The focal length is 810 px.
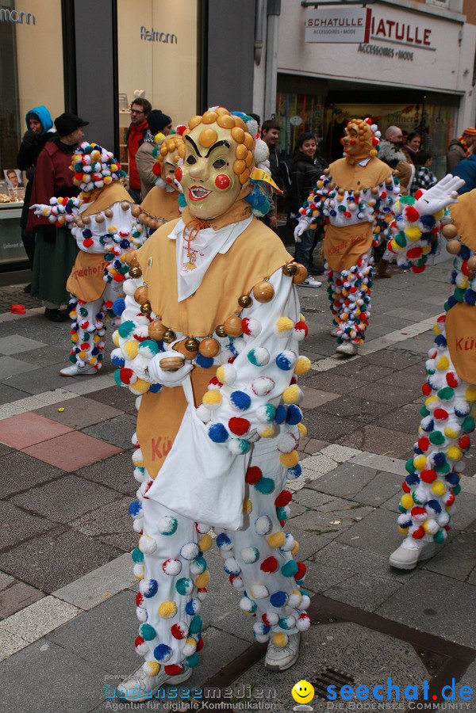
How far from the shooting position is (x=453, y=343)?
365cm

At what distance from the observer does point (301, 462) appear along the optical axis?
5160 mm

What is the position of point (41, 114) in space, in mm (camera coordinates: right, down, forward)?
(-1996, -2464, 8211)

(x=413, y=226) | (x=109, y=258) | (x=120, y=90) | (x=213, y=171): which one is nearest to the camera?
(x=213, y=171)

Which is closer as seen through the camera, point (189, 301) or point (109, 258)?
point (189, 301)

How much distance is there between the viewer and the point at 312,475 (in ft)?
16.2

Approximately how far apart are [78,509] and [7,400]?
6.29ft

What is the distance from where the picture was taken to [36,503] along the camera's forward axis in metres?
4.52

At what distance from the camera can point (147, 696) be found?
9.71 ft

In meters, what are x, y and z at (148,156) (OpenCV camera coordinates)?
(-0.94, -2.10, 8.48)

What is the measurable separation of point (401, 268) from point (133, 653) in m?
2.08

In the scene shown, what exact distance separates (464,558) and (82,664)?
1926 mm

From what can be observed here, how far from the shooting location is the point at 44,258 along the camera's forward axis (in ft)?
27.1

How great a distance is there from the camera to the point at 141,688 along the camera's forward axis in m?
2.94

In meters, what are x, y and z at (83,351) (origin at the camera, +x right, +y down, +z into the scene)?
(-1.26, -0.04, 6.58)

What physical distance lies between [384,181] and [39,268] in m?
3.56

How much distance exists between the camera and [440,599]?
11.9 ft

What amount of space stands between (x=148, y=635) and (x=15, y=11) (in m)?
8.84

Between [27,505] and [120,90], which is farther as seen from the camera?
[120,90]

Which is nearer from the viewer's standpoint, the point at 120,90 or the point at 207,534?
the point at 207,534

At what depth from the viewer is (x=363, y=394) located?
6520mm

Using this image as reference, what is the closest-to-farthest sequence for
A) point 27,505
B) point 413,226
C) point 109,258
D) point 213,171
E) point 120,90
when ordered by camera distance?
point 213,171 < point 413,226 < point 27,505 < point 109,258 < point 120,90

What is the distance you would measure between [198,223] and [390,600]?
1927mm
